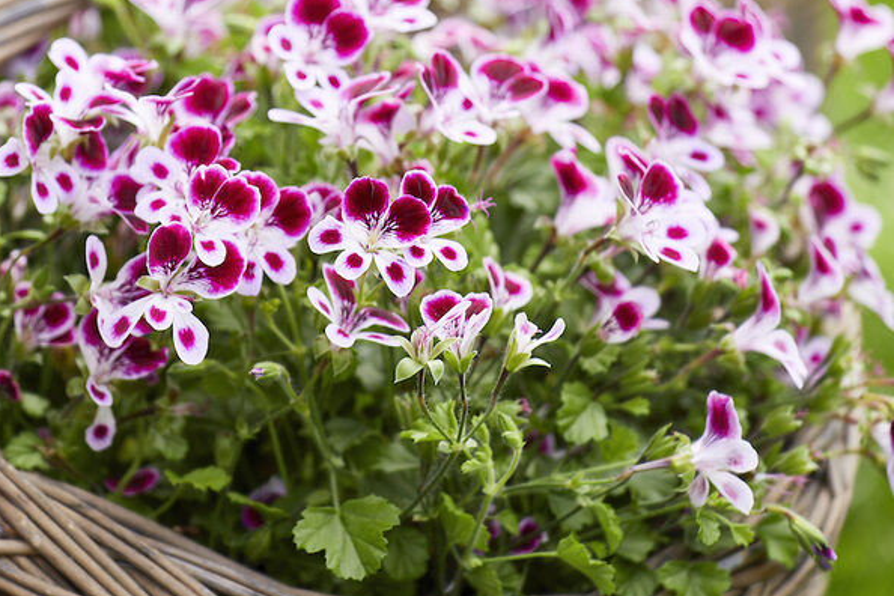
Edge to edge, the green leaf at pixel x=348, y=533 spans 3 centimetres.
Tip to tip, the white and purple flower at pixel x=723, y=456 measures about 3 centimetres.
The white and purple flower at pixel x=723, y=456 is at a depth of 57 centimetres.
